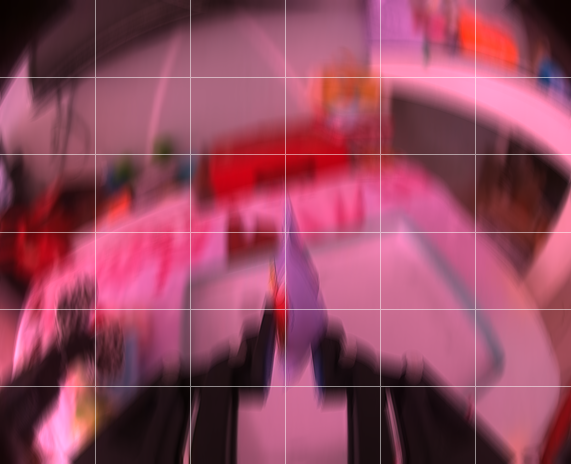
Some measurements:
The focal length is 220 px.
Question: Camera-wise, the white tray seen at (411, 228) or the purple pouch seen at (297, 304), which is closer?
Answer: the purple pouch

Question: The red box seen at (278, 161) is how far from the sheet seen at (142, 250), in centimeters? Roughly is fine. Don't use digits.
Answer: thirty-four centimetres

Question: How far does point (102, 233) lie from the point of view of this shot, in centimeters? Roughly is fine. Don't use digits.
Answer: thirty-seven centimetres

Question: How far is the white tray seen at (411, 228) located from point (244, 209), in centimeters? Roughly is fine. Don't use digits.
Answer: twenty-seven centimetres

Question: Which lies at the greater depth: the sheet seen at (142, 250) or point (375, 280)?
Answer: the sheet seen at (142, 250)

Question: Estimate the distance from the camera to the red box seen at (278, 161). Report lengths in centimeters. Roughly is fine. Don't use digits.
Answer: forty-six centimetres

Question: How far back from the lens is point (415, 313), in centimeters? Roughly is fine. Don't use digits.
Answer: twenty centimetres

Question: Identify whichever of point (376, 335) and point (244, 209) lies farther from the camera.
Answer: point (244, 209)

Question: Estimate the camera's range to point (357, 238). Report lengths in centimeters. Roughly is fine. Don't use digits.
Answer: twenty-seven centimetres

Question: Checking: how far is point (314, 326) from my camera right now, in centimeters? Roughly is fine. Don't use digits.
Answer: eight centimetres

